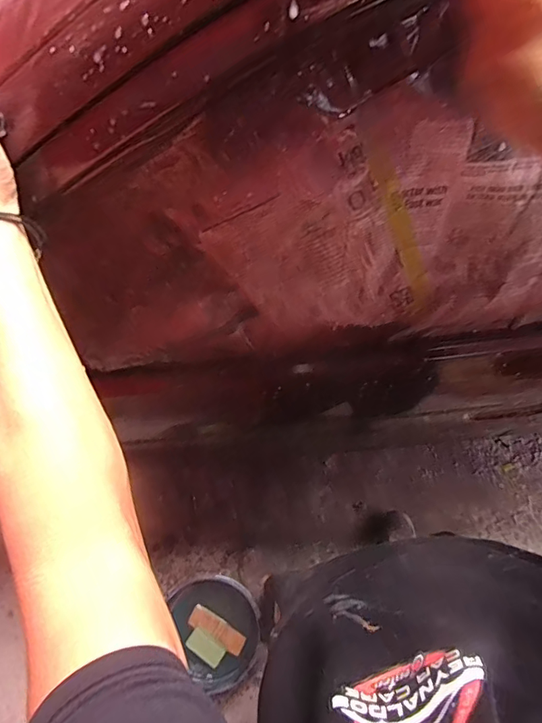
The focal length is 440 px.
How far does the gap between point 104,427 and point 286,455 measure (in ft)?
3.656

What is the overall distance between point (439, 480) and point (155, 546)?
88.4cm

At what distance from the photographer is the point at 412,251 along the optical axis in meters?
0.425

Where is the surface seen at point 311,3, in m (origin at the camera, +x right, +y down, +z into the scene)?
(0.024, -0.219, 0.266)

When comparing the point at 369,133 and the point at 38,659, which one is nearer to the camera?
the point at 38,659

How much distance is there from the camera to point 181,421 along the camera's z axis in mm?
1378

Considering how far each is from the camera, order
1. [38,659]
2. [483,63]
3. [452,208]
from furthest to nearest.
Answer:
[452,208]
[483,63]
[38,659]

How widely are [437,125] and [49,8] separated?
0.285 metres

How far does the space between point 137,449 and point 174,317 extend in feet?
3.070

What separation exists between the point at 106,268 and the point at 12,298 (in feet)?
0.426

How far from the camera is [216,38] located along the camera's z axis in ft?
0.905

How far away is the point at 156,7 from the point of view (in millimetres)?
264

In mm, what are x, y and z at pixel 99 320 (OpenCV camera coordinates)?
(-184, -44, 467)

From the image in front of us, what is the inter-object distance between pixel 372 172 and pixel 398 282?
13.3cm

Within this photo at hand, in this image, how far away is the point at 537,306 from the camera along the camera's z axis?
50.8cm

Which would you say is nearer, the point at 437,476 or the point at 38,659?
the point at 38,659

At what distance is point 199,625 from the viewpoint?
1.078m

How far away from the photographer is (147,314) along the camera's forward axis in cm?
47.1

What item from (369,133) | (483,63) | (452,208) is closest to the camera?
(483,63)

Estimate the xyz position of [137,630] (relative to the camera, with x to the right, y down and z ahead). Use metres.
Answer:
(-0.071, 0.144, 0.232)

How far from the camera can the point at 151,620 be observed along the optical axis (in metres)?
0.240

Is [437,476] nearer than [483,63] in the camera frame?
No

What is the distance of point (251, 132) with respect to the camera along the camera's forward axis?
0.321 metres
